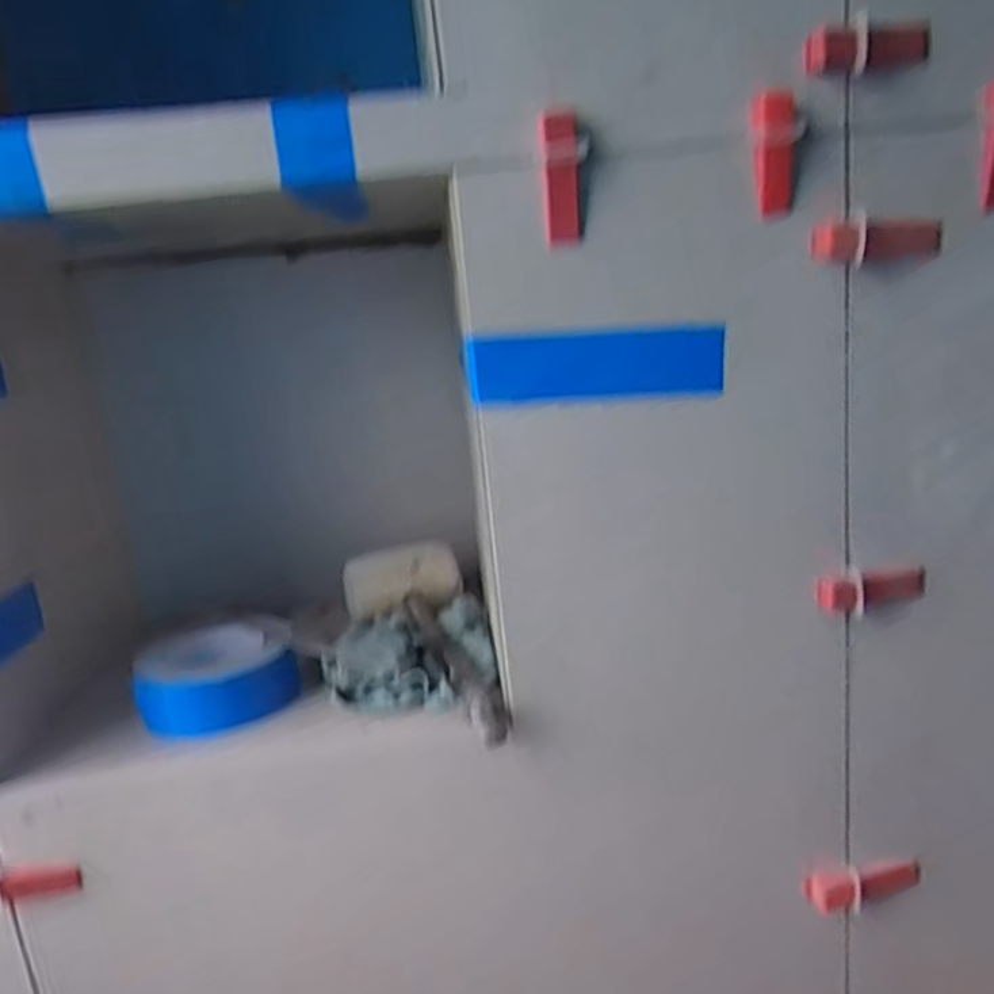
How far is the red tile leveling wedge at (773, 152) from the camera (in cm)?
46.7
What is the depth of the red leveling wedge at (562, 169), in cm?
46.1
